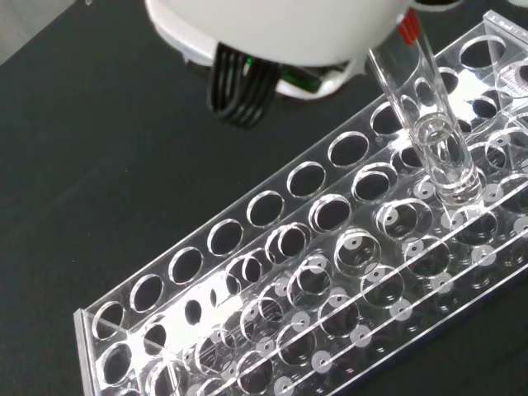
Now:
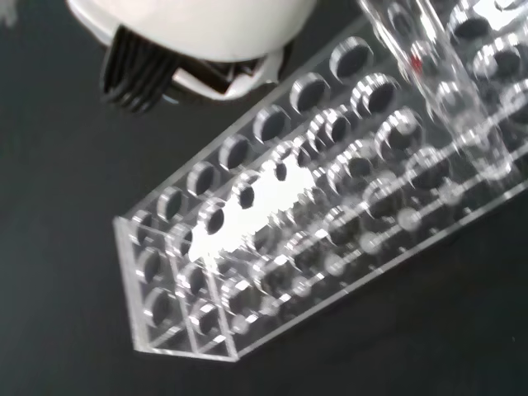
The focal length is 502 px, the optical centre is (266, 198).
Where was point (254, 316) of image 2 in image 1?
out of view
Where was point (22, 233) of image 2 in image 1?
out of view
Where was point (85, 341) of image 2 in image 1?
out of view
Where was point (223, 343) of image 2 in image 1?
out of view
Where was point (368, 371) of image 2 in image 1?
out of view
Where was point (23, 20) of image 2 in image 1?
out of view
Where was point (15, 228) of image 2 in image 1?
out of view
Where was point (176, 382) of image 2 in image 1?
out of view
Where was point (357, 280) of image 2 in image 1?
out of view
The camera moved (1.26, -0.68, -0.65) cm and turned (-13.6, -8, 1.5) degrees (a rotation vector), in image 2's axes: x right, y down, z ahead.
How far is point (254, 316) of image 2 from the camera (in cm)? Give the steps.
Match in image 1: out of view, so can't triangulate
Depth by eye ≈ 29.8 cm
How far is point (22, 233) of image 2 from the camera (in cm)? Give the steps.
Match in image 1: out of view, so can't triangulate
Depth by eye ≈ 48.5 cm
